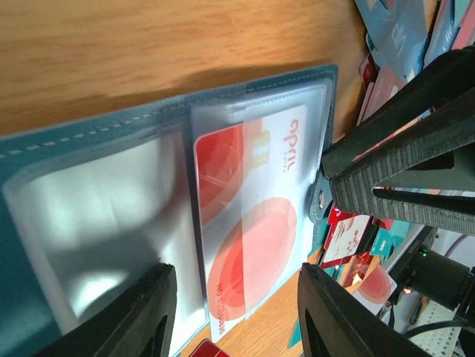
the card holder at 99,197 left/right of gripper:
Left.
